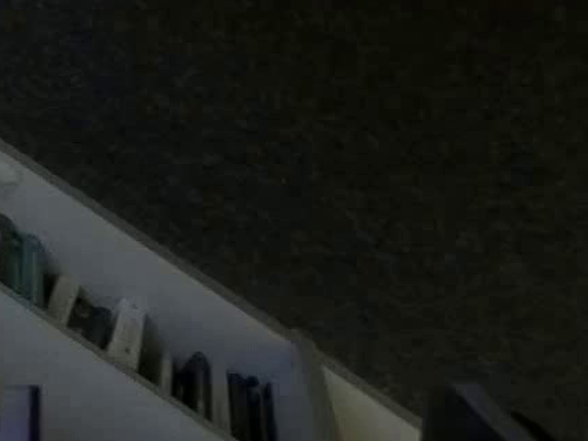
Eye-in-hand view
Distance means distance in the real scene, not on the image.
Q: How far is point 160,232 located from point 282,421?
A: approximately 1.1 ft
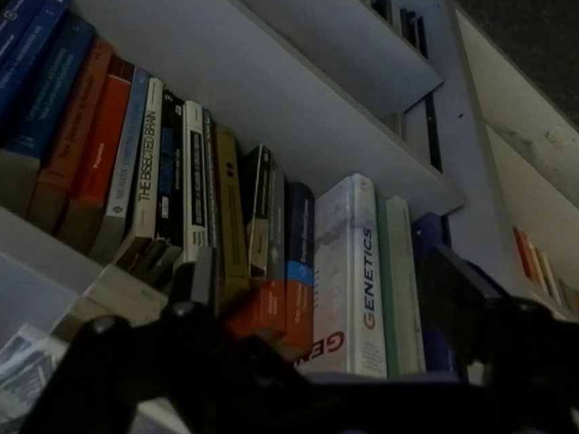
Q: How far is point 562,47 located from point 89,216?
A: approximately 4.3 ft
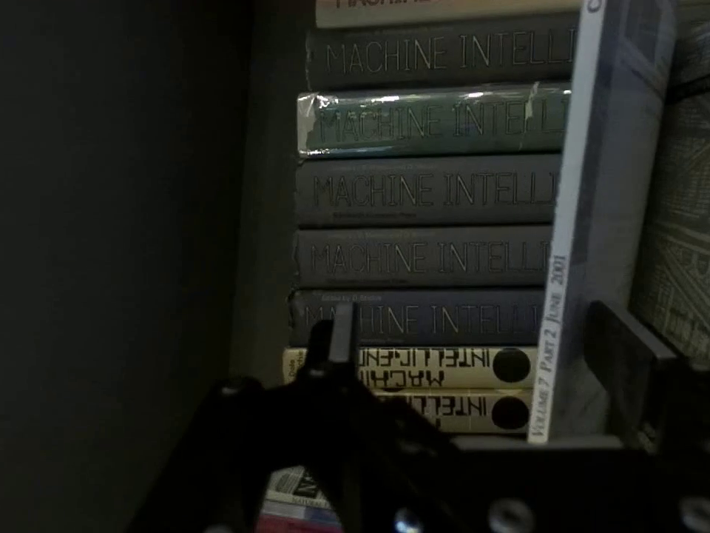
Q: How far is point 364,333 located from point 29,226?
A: approximately 0.6 ft
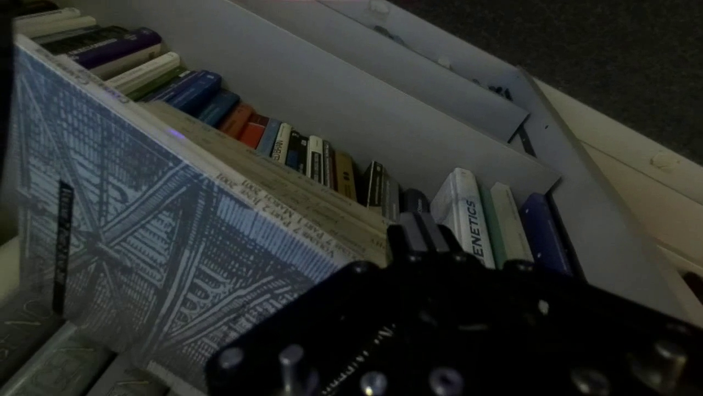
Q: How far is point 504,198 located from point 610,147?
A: approximately 2.9 ft
